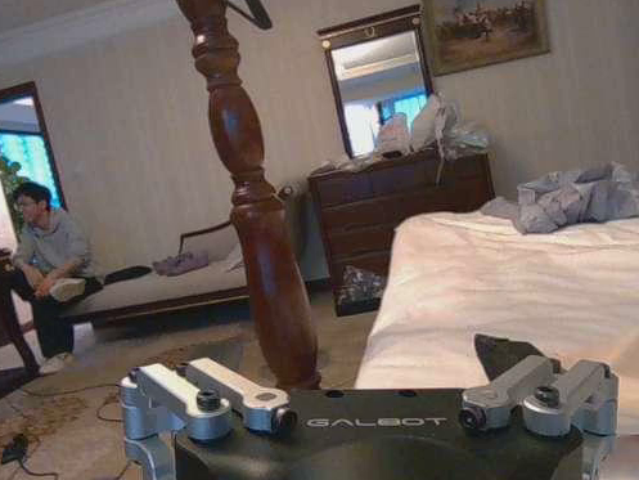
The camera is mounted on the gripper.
Q1. Report the point-to-point distance between the surface at column 106, row 48 and the surface at column 585, row 224. (Unit: metres)
A1. 3.73 metres

Q2. Please tell me the depth of the surface at column 485, row 207 as seen from the camera. (Unit: metres)
A2. 1.67 metres

Q3. How far is the surface at column 352, row 321 beyond the surface at column 638, row 211 as seen from the camera (metres)?
A3. 1.81 metres

Q4. The surface at column 305, row 112 and the surface at column 585, row 224: which of them is farther from the lens?
A4. the surface at column 305, row 112

Q5. From the camera, how far is the surface at column 106, row 48 (metres)?
A5. 3.80 metres

